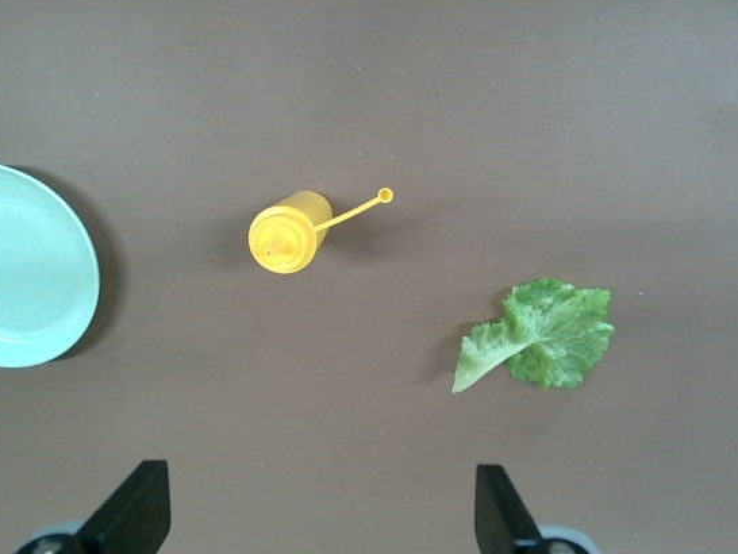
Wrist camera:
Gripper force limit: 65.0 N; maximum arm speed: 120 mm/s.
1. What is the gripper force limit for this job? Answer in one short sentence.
The gripper force limit is 65.0 N.
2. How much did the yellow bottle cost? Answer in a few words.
Can't tell from the photo.
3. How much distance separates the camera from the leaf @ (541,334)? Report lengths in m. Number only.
0.499
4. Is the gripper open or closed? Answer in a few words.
It is open.
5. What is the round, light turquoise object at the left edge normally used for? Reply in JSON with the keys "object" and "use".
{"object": "plate", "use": "serving or holding food"}
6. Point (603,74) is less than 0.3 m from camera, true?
no
